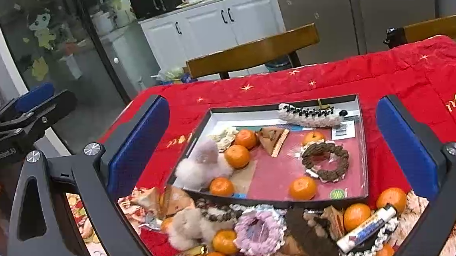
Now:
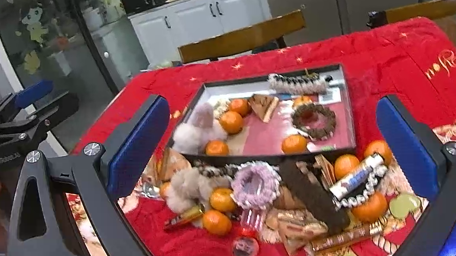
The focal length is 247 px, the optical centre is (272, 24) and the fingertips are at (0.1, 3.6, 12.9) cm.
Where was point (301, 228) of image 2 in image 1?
out of view
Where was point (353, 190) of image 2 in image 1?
[362, 243]
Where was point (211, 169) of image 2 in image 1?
[214, 212]
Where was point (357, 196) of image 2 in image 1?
[364, 251]
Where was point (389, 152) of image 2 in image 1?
[402, 199]
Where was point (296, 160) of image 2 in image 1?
[304, 207]
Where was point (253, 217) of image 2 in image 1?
out of view
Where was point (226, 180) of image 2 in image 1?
[230, 223]
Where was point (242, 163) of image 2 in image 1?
[247, 207]
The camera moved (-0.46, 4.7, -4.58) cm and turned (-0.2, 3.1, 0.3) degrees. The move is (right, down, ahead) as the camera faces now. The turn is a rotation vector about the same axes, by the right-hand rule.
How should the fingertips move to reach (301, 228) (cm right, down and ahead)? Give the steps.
Same point in image 1: out of view, so can't triangulate
Depth by eye ≈ 19.7 cm
Right of the camera ≈ 3.1 cm
Down from the camera ≈ 21.9 cm
Offset = (right, down, depth) - fingertips = (3.1, 21.9, 19.7) - (0.1, 3.6, 12.9) = (3.0, 18.3, 6.8) cm
Is that point where the fingertips would close? no
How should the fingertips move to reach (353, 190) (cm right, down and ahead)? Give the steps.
Same point in image 1: (362, 243)
Lens distortion: too large to triangulate
Depth by eye ≈ 22.6 cm
Right of the camera ≈ 9.4 cm
Down from the camera ≈ 19.1 cm
Offset = (right, down, depth) - fingertips = (9.4, 19.1, 22.6) - (0.1, 3.6, 12.9) = (9.3, 15.5, 9.7) cm
Is that point where the fingertips would close? no
